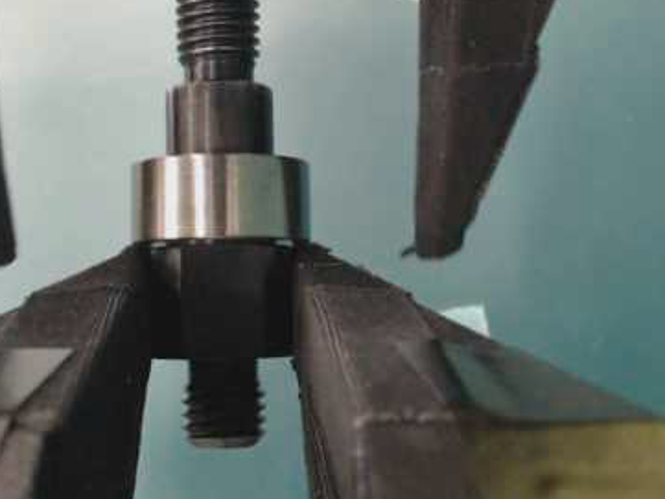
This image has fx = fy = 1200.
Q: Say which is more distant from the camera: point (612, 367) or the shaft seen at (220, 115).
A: point (612, 367)
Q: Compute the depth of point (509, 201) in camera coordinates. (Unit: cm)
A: 24.7 cm
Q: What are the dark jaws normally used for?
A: Gripping and holding objects
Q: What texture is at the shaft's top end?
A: Ridged screw threads
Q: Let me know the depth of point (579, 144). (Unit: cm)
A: 25.1 cm
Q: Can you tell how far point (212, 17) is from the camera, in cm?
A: 16.1 cm
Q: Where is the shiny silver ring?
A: The shiny silver ring is around the shaft, just above a wide black piece.
